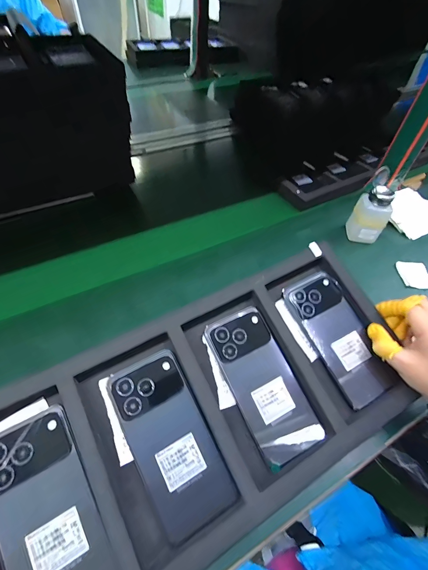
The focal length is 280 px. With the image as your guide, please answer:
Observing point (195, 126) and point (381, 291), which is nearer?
point (381, 291)

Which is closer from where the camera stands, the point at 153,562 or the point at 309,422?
the point at 153,562

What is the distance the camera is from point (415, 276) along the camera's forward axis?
48.9 centimetres

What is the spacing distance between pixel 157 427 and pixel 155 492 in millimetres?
54

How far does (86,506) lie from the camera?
24.4cm

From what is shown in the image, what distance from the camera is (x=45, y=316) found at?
0.404m

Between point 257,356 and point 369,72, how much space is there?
0.939 metres

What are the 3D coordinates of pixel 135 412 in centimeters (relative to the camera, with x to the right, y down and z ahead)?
(-7.8, 12.7, 27.6)

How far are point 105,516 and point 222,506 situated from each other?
0.345ft

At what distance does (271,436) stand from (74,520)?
0.632 ft

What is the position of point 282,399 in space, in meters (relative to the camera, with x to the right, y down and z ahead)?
(0.076, 0.128, 0.309)

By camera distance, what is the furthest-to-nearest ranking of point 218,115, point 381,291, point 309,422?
point 218,115 → point 381,291 → point 309,422

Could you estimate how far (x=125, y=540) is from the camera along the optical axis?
236 millimetres

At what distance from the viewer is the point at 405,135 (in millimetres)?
514

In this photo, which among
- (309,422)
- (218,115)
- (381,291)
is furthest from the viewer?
(218,115)

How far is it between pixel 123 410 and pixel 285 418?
0.561 feet

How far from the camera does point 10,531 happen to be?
0.753ft

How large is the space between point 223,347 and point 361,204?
0.386 meters

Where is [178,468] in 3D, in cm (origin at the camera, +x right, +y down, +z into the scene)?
(-3.4, 17.7, 26.8)

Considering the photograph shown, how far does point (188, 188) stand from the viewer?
140.4cm

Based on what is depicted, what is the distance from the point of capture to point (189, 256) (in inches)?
19.31

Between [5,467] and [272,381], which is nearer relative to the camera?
[5,467]

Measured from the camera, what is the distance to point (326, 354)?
13.37 inches
